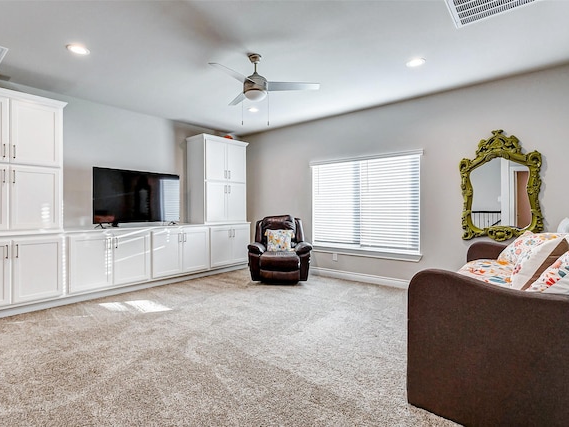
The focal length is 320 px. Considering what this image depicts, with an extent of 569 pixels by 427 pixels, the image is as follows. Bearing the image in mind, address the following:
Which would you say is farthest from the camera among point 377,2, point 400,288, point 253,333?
point 400,288

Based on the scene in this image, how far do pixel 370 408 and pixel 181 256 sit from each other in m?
3.81

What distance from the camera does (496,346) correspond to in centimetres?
157

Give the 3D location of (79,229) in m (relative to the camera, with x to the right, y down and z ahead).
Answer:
(-2.71, 0.21, 4.09)

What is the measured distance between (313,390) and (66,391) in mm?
1542

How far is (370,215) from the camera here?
16.3ft

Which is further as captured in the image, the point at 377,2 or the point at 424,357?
the point at 377,2

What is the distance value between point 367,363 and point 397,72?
3.00 metres

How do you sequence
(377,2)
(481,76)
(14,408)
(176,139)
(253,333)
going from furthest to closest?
(176,139), (481,76), (253,333), (377,2), (14,408)

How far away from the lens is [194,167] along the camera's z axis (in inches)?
219

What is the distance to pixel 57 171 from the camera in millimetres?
3648

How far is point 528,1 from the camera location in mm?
2271

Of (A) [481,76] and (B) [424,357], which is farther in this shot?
(A) [481,76]

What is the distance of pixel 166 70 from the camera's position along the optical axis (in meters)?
3.41

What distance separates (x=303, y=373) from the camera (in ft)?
7.15

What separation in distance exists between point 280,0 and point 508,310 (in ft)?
7.91

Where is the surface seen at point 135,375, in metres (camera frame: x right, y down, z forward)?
(-1.02, 1.11, 2.13)

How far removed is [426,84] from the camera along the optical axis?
12.9 ft

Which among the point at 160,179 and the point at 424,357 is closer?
the point at 424,357

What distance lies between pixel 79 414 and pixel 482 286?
226 cm

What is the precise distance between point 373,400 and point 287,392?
1.68ft

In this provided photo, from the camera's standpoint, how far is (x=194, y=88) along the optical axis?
393cm

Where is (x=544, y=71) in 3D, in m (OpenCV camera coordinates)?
(2.85, -1.56, 3.55)
